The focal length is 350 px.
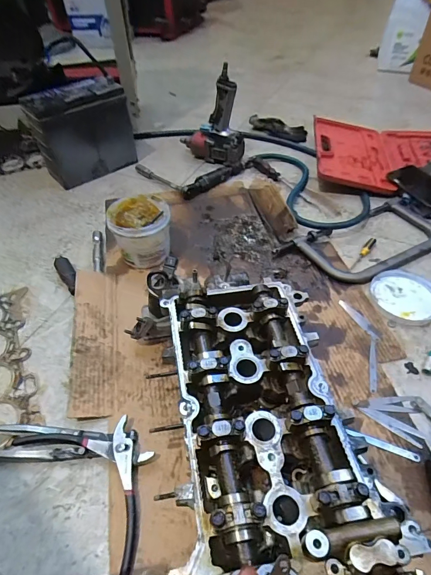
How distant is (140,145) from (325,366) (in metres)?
0.926

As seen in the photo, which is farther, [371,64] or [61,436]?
[371,64]

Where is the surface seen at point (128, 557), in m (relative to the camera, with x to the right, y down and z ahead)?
(-0.099, 0.309, 0.380)

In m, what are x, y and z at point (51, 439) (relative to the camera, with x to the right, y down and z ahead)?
(-0.228, 0.211, 0.467)

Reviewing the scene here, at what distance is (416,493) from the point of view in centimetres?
42.6

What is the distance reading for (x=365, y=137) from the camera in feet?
3.523

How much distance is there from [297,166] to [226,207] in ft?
0.888

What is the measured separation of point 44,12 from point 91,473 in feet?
8.314

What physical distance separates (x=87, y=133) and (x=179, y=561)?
35.75 inches

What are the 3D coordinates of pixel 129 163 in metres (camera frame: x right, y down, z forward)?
(-0.247, -0.352, 1.010)

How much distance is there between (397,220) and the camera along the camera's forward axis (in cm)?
81.6

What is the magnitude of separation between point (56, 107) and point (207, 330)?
2.277 feet

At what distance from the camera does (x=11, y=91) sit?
968 millimetres

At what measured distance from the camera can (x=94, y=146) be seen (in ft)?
3.023

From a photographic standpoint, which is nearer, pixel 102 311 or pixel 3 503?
pixel 3 503

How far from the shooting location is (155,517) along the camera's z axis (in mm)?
414

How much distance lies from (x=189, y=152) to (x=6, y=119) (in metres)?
0.523

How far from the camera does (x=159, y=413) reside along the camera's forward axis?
50.3 cm

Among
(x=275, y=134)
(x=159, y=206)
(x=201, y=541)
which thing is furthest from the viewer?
(x=275, y=134)

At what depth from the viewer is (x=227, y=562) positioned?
300 mm

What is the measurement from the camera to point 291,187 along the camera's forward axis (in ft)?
3.041

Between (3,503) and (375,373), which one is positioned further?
(375,373)

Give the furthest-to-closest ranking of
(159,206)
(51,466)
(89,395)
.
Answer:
(159,206) > (89,395) > (51,466)
